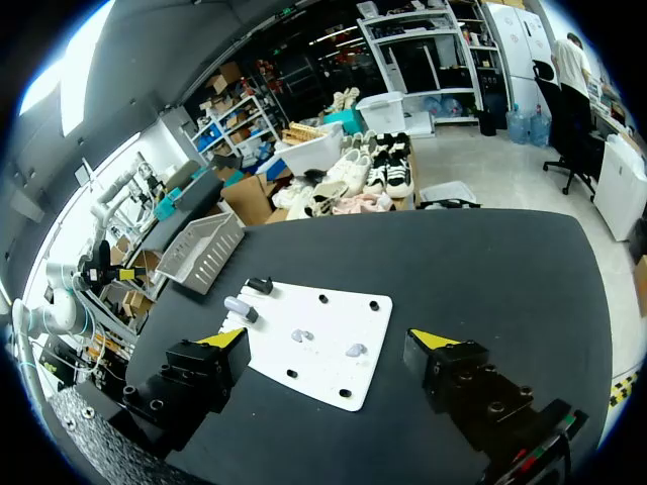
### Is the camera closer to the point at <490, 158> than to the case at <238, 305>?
No

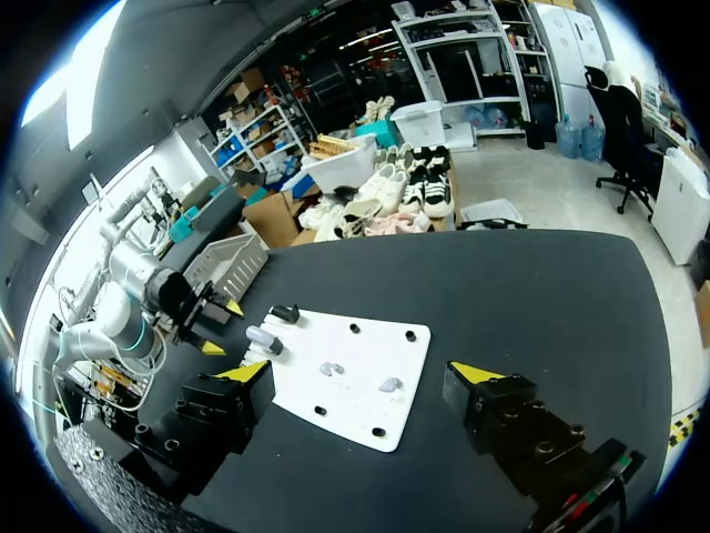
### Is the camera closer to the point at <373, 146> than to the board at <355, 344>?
No

